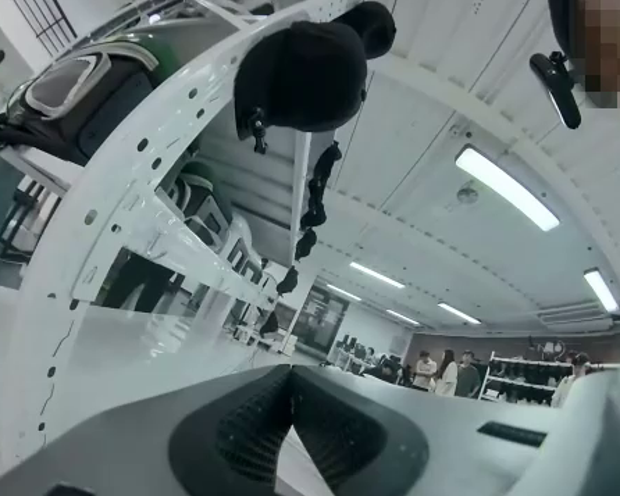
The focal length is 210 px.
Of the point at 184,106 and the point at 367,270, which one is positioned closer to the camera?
the point at 184,106

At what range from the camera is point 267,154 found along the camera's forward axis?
66.8 centimetres

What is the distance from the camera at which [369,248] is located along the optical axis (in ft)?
12.920

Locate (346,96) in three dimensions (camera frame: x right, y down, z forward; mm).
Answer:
(46, -180, 222)

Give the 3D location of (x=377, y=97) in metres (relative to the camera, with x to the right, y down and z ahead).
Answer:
(0.597, -1.300, 1.596)

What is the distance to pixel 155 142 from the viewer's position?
12.1 centimetres

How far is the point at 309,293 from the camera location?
14.889 feet

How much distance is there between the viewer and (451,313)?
444.5 centimetres

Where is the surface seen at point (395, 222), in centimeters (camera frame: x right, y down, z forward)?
(124.9, -37.3, 298.6)

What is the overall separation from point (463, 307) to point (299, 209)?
5.232 metres

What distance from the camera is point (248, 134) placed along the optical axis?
22.8 centimetres

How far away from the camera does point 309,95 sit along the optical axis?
212mm

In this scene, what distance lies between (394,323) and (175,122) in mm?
5333

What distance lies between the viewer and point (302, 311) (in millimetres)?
4406

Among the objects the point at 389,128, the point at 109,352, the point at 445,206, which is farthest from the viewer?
the point at 445,206

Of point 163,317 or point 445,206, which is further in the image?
point 445,206

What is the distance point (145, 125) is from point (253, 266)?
1107 millimetres

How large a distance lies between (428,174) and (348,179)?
3.237 ft

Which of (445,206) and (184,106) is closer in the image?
(184,106)

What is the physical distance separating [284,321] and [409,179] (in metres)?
3.580

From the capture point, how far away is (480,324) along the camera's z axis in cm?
432.0

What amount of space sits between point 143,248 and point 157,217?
0.029 meters

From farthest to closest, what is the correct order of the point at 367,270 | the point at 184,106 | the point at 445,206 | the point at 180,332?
the point at 367,270
the point at 445,206
the point at 180,332
the point at 184,106
